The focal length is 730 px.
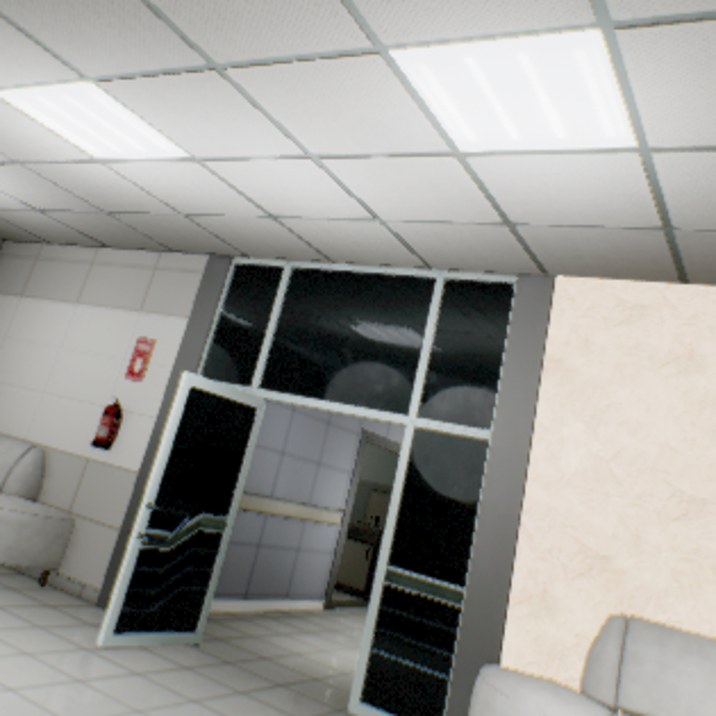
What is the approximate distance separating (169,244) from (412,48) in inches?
192

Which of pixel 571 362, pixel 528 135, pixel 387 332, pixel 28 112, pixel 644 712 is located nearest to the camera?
pixel 528 135

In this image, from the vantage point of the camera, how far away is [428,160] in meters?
4.14

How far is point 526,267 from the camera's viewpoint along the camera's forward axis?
18.3 feet

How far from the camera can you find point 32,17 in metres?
3.55

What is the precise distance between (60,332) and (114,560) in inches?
104

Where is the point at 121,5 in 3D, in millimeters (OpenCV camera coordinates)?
(-1140, -1695, 3251)

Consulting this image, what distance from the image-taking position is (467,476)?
5703 mm

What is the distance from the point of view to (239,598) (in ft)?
27.2

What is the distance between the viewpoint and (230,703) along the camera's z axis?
520 cm

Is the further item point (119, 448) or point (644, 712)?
point (119, 448)

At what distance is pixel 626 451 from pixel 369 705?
8.23 ft

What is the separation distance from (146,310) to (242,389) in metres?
1.63

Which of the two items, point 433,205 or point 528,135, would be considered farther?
point 433,205

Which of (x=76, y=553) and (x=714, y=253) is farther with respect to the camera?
(x=76, y=553)

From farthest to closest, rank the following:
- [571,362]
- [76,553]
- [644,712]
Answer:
1. [76,553]
2. [571,362]
3. [644,712]

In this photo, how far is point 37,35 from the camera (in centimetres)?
373

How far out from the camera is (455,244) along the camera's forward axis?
5450 millimetres

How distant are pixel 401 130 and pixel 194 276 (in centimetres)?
415

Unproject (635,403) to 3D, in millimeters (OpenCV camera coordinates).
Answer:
(1928, 271, 5177)

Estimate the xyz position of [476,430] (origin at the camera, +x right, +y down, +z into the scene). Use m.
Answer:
(0.90, 0.50, 5.72)

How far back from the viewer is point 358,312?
21.4 feet

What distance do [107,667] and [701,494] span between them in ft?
13.1
